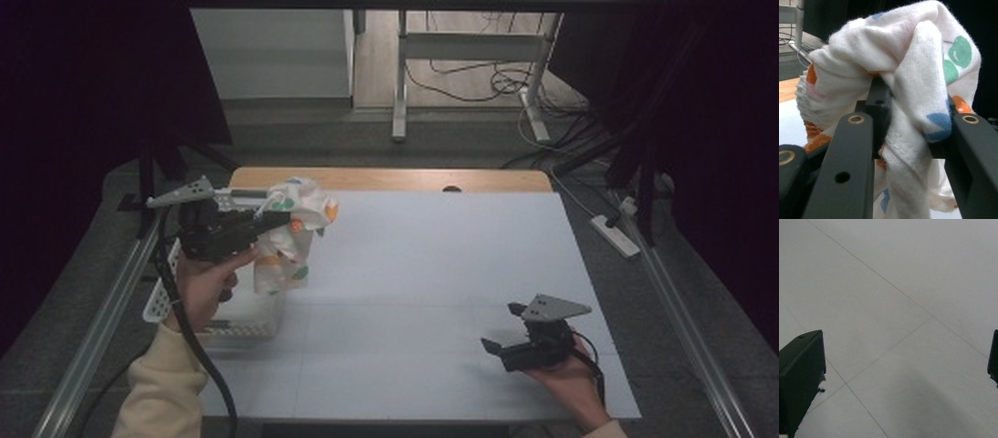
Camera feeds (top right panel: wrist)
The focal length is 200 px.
Need the camera-distance difference: the point at (847, 84) minus the point at (834, 144).
[A] 6.9 centimetres
[B] 4.2 centimetres
[B]
Checking: how far is the spotted cloth seen at (899, 68) from my camera right now?
[A] 18.6 centimetres
[B] 2.0 centimetres
[C] 8.9 centimetres
[D] 4.3 centimetres
[C]
what is distance of the point at (914, 53) to the camera
[A] 2.4 centimetres
[B] 1.3 centimetres
[C] 8.7 centimetres
[D] 4.6 centimetres
[C]
Need depth of the point at (993, 30) from the camera.
[A] 91.6 centimetres
[B] 49.5 centimetres
[C] 26.8 centimetres
[A]
Range to the point at (874, 118)?
[A] 3.8 centimetres
[B] 8.4 centimetres
[C] 0.8 centimetres
[D] 1.7 centimetres
[B]
20 centimetres — is the point at (943, 154) closer than that to the camera?
[A] No
[B] Yes
[B]
Camera-to-point at (915, 185) range?
[A] 8.1 centimetres
[B] 16.1 centimetres
[C] 32.0 centimetres
[D] 63.3 centimetres
[A]
